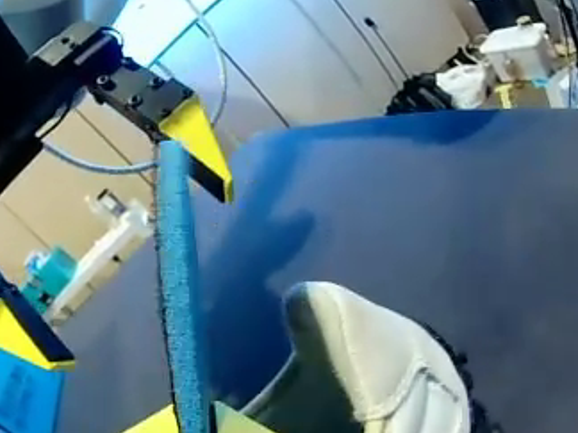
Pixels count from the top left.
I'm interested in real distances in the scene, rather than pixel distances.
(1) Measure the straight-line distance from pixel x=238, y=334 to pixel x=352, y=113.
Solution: approx. 2150 millimeters
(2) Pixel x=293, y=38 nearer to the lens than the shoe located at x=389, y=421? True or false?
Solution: false
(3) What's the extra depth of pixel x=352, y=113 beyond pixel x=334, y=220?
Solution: approx. 1906 millimeters
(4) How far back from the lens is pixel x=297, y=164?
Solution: approx. 590 millimeters
